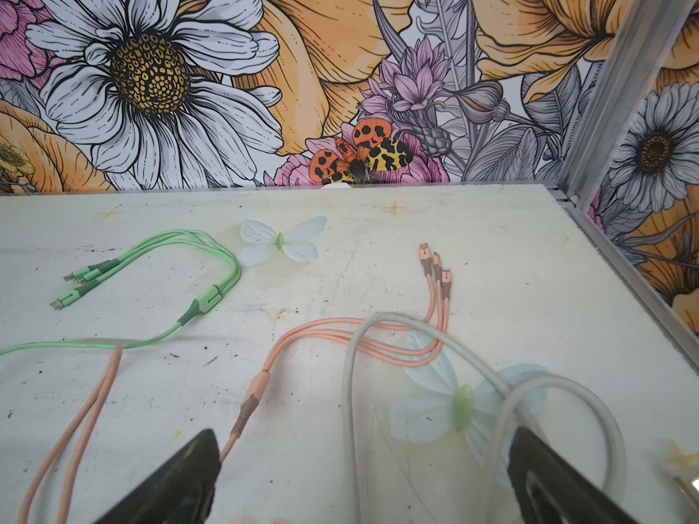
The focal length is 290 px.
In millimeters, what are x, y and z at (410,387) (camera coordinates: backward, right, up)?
(-201, 43, -83)

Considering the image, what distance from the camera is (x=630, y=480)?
0.149m

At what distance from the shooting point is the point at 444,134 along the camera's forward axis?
0.408 meters

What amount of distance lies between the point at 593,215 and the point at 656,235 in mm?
100

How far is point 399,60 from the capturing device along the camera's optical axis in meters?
0.361

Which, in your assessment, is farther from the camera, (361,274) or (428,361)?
(361,274)

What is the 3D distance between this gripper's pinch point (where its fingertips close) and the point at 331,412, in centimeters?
11.1

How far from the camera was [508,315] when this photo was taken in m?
0.238

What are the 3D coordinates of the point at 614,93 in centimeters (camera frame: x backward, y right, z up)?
(-34.2, 31.4, 18.6)

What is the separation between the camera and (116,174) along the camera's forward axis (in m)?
0.485

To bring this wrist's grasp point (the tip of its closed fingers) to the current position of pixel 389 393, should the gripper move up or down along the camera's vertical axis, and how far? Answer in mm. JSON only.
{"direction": "down", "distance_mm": 31}

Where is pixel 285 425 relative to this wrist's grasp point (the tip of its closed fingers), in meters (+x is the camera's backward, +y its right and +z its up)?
(-0.098, -0.045, -0.046)

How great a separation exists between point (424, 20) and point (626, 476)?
41.4 cm

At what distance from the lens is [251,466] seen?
174mm

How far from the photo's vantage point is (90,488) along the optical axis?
174 mm

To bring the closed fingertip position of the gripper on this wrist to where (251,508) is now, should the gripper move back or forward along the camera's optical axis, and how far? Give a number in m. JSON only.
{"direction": "forward", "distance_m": 0.067}

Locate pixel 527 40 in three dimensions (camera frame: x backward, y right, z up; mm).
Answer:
(-339, 204, 236)

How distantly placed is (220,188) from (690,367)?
0.557 m

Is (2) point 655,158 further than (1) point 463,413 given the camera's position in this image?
Yes

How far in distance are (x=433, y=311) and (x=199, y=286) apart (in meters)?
0.224

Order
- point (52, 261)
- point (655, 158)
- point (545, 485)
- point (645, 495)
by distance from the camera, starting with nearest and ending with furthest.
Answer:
point (545, 485) < point (645, 495) < point (655, 158) < point (52, 261)

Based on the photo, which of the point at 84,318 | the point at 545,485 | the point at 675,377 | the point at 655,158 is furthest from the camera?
the point at 655,158

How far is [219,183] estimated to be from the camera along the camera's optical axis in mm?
481

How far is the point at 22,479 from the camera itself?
18.1cm

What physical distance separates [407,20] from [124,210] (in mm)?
418

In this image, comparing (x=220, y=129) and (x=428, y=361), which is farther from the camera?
(x=220, y=129)

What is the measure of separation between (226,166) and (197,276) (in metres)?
0.219
